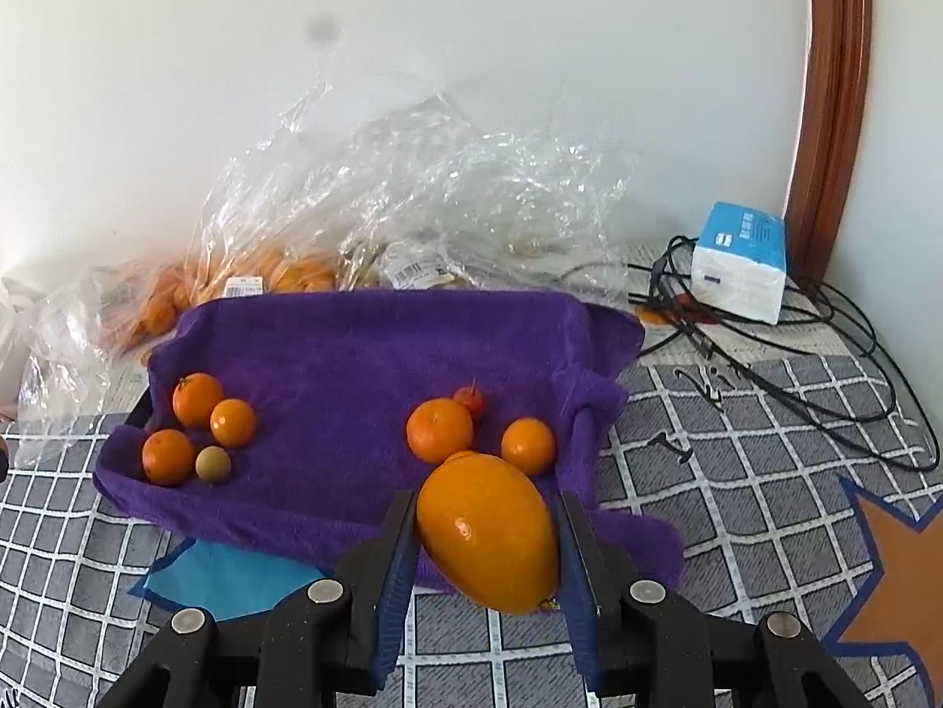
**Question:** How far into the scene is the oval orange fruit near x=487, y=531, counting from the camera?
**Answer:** 9.9 cm

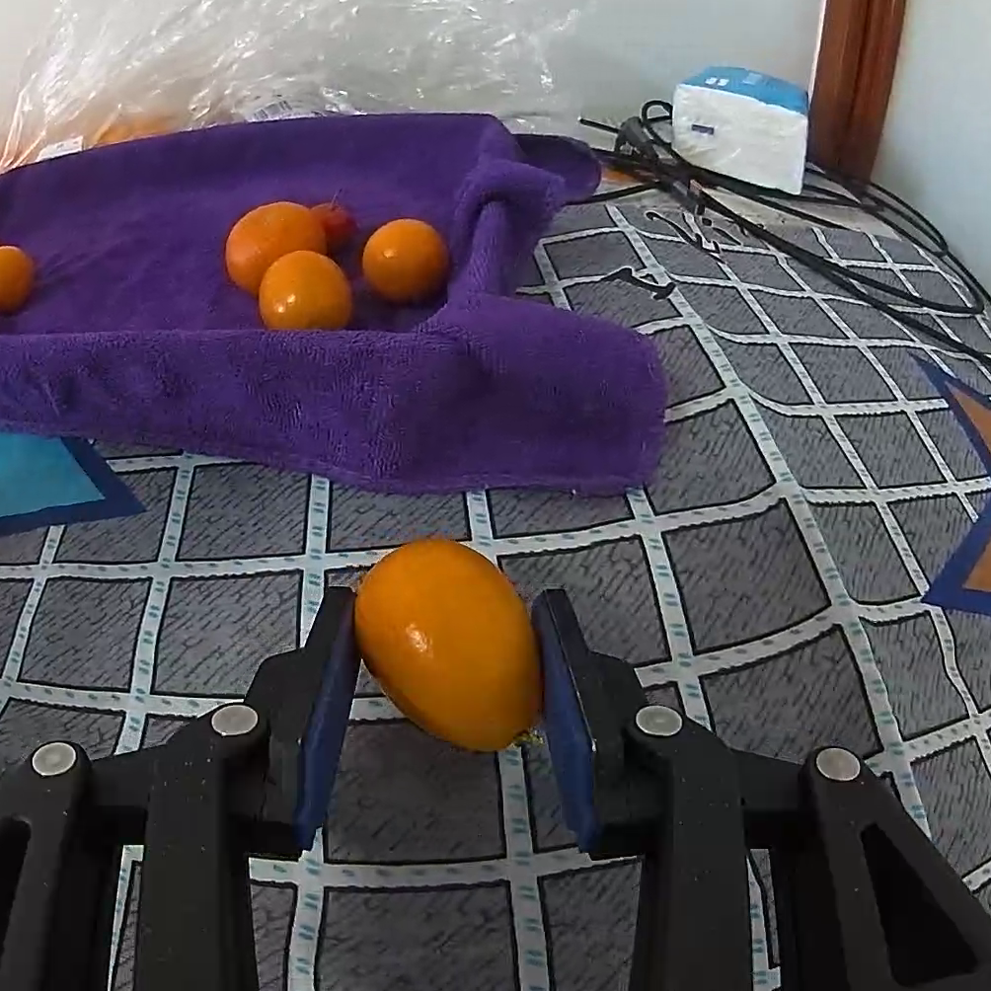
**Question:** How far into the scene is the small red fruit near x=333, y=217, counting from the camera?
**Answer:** 23.4 cm

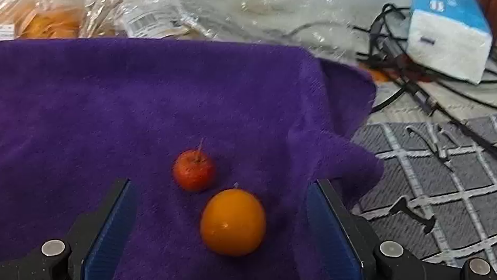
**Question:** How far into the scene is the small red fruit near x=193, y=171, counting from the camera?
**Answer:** 17.0 cm

